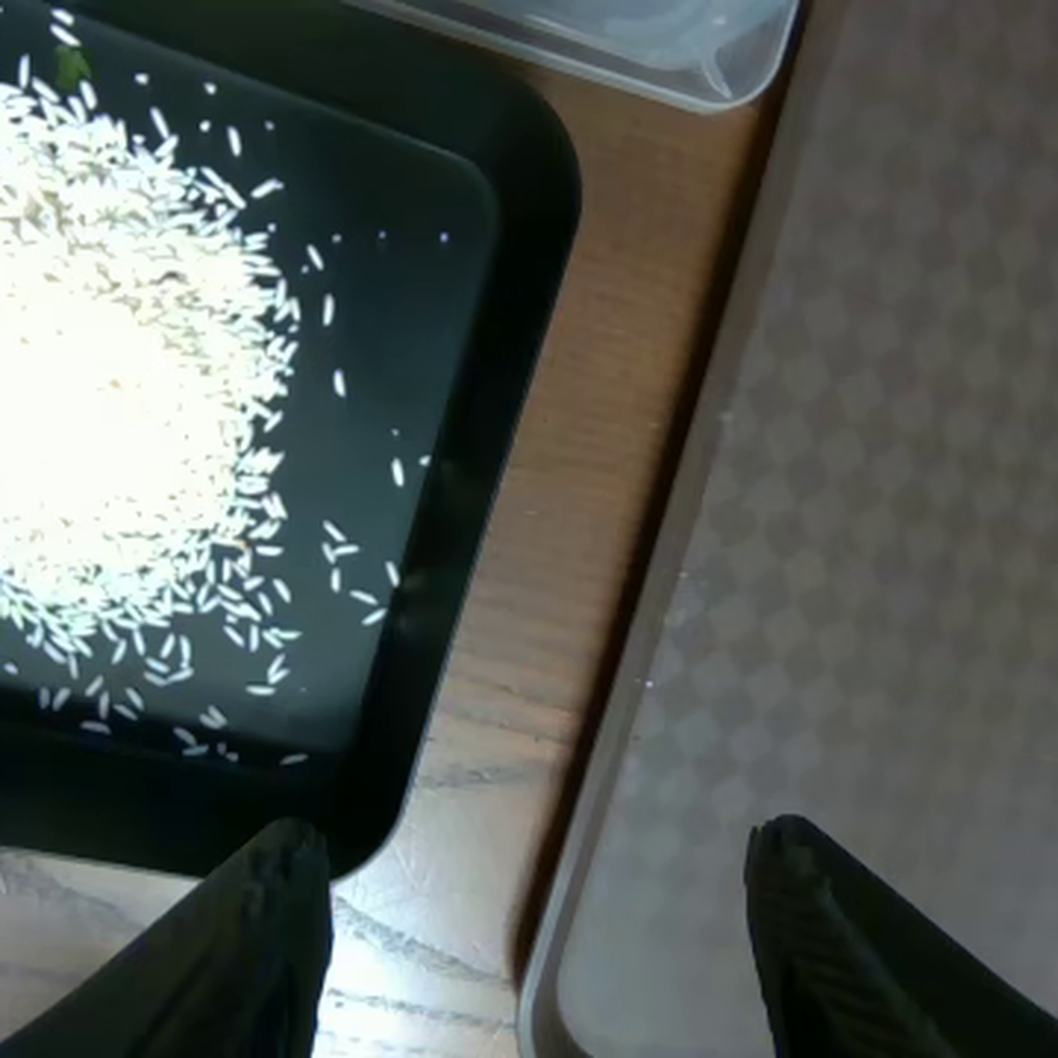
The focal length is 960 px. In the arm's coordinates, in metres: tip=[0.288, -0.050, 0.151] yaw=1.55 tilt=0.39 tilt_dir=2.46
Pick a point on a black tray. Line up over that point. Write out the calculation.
Black tray: pixel (415, 145)
Where the gripper would land: (376, 567)
Error right in the picture ≈ 0.010 m
Error up in the picture ≈ 0.104 m
Picture right, in the arm's axes = (cos(yaw), sin(yaw)) = (cos(1.55), sin(1.55)) = (0.021, 1.000)
Picture up, in the arm's axes = (-sin(yaw), cos(yaw)) = (-1.000, 0.021)
Move = error right × picture right + error up × picture up = 0.010 × (0.021, 1.000) + 0.104 × (-1.000, 0.021) = (-0.104, 0.012) m
Goal = tip + move = (0.288, -0.050) + (-0.104, 0.012) = (0.184, -0.038) m
Length of the move = √((-0.104)² + 0.012²) = 0.105 m
Already lined up (within 0.02 m)? 0.105 ≥ 0.02, so no
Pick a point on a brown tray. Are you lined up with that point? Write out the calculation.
Brown tray: pixel (1047, 618)
Where the gripper would land: (376, 567)
Error right in the picture ≈ 0.208 m
Error up in the picture ≈ -0.024 m
Picture right, in the arm's axes = (cos(yaw), sin(yaw)) = (cos(1.55), sin(1.55)) = (0.021, 1.000)
Picture up, in the arm's axes = (-sin(yaw), cos(yaw)) = (-1.000, 0.021)
Move = error right × picture right + error up × picture up = 0.208 × (0.021, 1.000) + (-0.024) × (-1.000, 0.021) = (0.028, 0.207) m
Goal = tip + move = (0.288, -0.050) + (0.028, 0.207) = (0.316, 0.157) m
Length of the move = √(0.028² + 0.207²) = 0.209 m
Lined up (within 0.02 m)? 0.209 ≥ 0.02, so no
